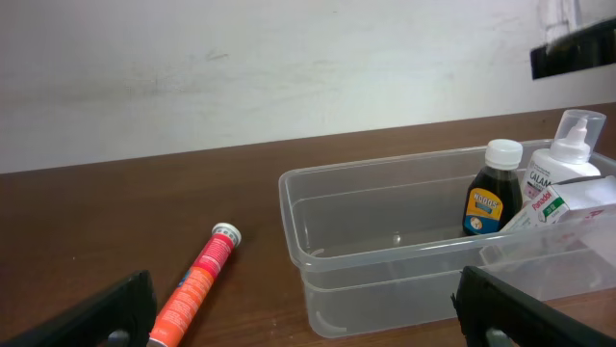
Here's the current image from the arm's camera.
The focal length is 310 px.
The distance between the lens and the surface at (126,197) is 0.479 m.
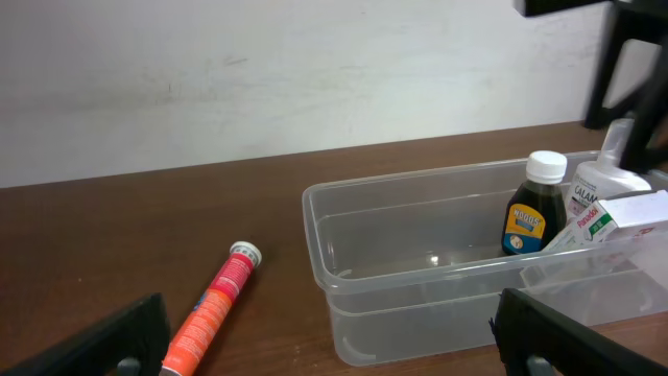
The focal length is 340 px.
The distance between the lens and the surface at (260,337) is 0.290 m.
